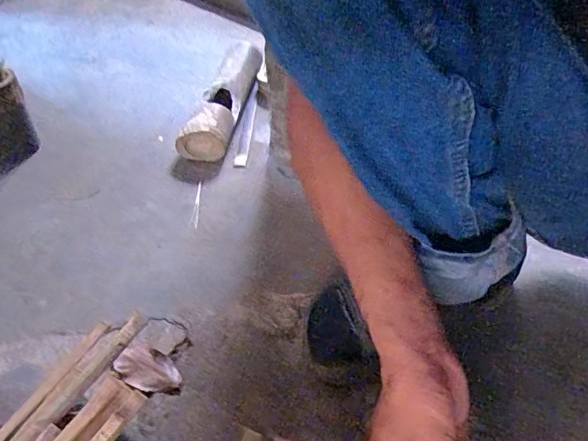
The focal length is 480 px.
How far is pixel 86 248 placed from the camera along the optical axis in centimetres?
58.8

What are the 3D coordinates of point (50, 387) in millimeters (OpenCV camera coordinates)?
(-182, 125, 363)

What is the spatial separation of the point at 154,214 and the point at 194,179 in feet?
0.27

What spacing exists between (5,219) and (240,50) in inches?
19.40

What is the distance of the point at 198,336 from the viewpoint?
1.625ft

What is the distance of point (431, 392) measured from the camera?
309 millimetres

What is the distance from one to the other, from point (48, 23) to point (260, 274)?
3.075 ft

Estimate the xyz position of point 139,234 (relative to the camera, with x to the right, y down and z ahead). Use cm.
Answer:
(-19.5, 1.8, 61.0)

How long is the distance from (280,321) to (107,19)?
95.0cm

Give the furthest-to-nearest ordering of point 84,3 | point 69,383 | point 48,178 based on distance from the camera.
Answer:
point 84,3, point 48,178, point 69,383

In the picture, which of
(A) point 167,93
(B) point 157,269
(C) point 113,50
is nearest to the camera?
(B) point 157,269

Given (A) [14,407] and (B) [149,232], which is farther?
(B) [149,232]

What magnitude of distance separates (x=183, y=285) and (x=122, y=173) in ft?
0.78

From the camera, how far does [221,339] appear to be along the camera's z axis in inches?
19.47

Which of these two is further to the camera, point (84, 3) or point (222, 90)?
point (84, 3)

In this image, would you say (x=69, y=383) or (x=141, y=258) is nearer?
(x=69, y=383)

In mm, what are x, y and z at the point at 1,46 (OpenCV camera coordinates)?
(-606, -359, 1006)

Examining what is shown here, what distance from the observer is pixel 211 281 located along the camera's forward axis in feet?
1.82

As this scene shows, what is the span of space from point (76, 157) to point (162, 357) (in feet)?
1.29

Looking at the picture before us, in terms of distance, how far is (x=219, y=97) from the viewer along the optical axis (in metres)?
0.76

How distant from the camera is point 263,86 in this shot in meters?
0.84

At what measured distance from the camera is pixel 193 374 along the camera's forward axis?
1.516 ft

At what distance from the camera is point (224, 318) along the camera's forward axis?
20.18 inches
